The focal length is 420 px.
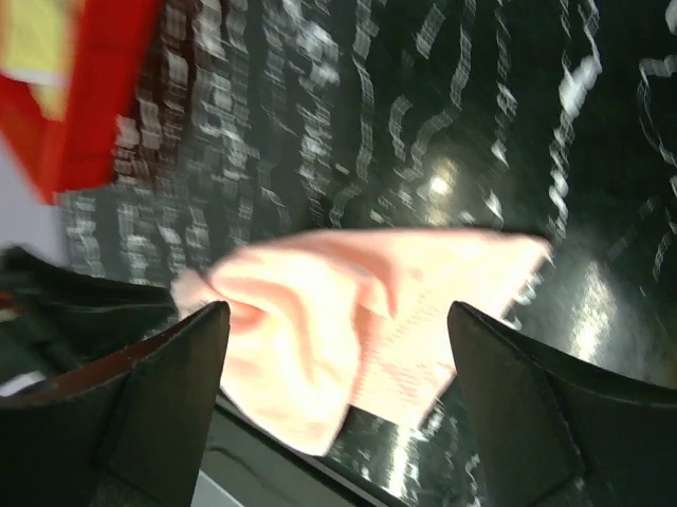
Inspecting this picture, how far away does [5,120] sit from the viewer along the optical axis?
54.2 cm

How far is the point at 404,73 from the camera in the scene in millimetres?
283

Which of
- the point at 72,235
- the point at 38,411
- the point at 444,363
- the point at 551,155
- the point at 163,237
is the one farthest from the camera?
the point at 72,235

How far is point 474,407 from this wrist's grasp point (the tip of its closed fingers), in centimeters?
5.5

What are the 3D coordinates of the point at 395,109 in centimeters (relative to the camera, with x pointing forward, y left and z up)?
(29.3, -3.7, 10.6)

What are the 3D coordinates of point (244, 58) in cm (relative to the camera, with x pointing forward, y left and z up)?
(36.1, 8.6, 17.5)

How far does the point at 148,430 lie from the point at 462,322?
0.095m

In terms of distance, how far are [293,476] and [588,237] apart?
1.289 ft

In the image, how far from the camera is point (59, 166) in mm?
472

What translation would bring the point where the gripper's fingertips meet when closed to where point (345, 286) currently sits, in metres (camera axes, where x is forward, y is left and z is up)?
(0.185, -0.004, -0.004)

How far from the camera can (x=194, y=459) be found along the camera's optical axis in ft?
0.377

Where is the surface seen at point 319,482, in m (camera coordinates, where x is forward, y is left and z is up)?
(0.437, 0.024, -0.238)

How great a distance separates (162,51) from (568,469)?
1.589ft

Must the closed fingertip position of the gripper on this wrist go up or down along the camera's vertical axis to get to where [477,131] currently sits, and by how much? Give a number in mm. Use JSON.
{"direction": "up", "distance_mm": 101}

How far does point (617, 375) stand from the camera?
8.2 cm

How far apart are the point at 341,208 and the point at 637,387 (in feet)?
0.912

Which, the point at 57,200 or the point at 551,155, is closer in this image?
the point at 551,155

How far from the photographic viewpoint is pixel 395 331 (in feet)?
1.092

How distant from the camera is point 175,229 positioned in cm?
47.9

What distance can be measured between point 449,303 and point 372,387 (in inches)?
4.29

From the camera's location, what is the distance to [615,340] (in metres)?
0.248

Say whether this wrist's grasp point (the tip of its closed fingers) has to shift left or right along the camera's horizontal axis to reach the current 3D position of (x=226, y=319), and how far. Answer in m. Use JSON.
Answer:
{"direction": "left", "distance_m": 0.040}

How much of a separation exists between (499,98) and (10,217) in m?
0.761

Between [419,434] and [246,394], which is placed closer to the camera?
[419,434]

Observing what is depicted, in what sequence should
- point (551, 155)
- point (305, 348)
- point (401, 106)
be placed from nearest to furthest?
point (551, 155), point (401, 106), point (305, 348)

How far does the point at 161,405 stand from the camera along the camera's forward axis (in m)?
0.095
